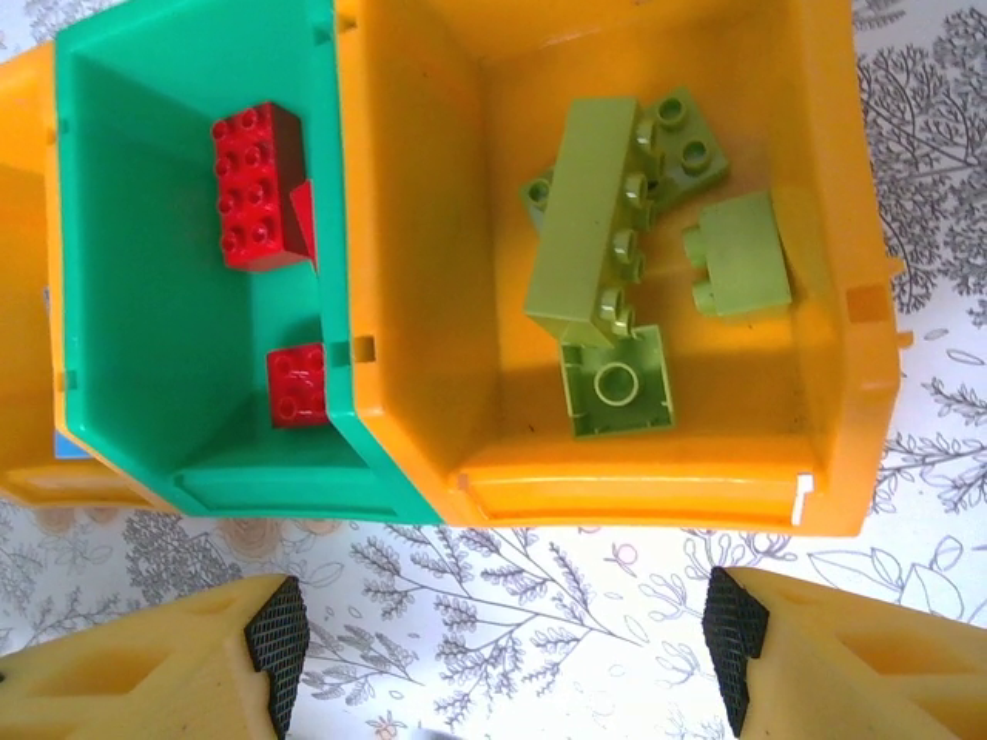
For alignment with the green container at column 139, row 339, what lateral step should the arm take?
13.2 cm to the left
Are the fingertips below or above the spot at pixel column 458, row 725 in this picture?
above
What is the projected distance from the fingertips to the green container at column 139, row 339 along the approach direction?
13.5 cm
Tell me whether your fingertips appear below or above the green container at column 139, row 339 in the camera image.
below
